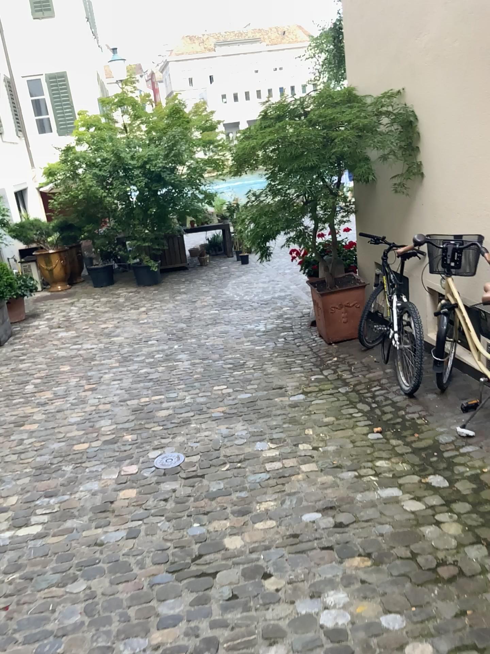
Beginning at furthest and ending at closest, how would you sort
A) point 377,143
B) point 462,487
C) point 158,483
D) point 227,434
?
point 377,143, point 227,434, point 158,483, point 462,487

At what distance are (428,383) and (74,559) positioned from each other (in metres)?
2.70

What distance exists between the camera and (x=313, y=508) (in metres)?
2.73

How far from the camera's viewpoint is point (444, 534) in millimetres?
2443

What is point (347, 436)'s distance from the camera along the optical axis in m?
3.46

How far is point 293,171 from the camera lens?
449cm

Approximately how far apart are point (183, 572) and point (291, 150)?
10.7 ft

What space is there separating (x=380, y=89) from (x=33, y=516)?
429cm

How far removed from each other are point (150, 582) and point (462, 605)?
4.10 feet

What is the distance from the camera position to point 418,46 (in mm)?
3900

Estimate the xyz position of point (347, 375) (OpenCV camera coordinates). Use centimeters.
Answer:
(85, 46, 450)

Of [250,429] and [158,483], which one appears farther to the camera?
[250,429]

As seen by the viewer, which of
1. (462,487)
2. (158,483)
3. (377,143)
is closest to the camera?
(462,487)

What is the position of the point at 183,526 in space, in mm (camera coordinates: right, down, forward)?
(-298, 1024, 2705)

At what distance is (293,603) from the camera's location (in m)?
2.13

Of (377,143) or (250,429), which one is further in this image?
(377,143)

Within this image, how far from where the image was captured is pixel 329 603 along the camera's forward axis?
2.11 m

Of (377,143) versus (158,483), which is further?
(377,143)

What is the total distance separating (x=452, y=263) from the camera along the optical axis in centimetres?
346

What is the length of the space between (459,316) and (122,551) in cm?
239

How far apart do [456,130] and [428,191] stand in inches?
24.3

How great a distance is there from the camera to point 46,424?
415 cm

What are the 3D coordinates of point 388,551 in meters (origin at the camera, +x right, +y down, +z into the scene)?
(0.63, 1.01, 2.37)
